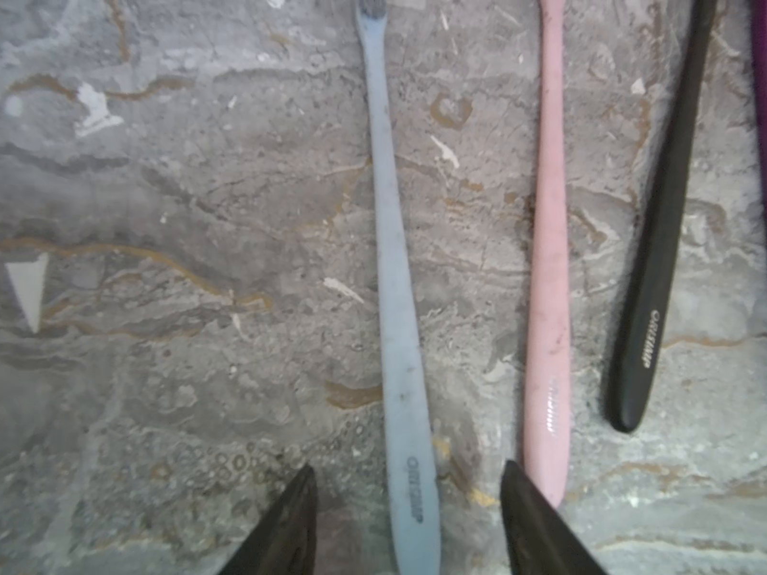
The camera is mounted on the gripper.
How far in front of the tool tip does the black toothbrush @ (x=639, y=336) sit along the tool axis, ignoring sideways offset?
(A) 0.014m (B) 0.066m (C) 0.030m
C
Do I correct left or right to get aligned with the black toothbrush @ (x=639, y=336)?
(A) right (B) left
A
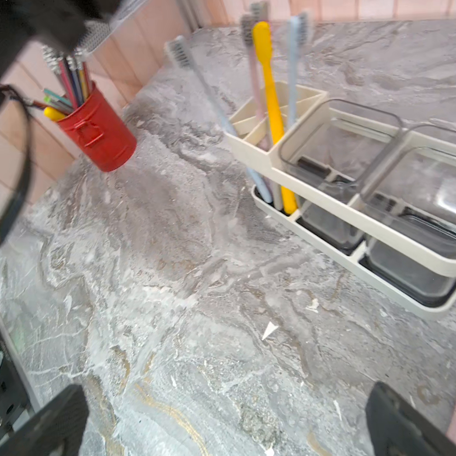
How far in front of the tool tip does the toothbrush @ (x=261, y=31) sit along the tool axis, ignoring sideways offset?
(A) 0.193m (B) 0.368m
A
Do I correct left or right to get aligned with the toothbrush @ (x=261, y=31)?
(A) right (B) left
A
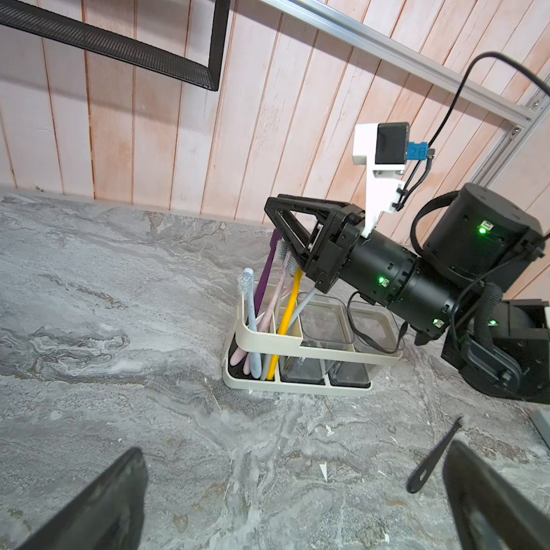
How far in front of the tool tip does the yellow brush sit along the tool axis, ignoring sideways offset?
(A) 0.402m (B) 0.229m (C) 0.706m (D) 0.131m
B
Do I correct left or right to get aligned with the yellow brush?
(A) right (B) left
B
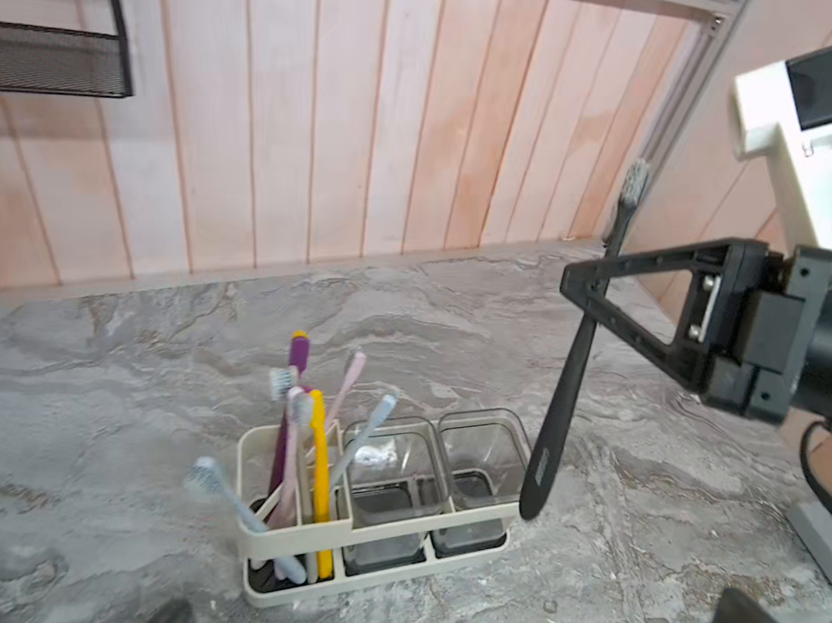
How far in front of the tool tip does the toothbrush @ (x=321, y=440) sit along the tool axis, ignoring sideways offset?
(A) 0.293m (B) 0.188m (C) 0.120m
B
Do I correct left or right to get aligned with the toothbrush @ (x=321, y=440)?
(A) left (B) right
A
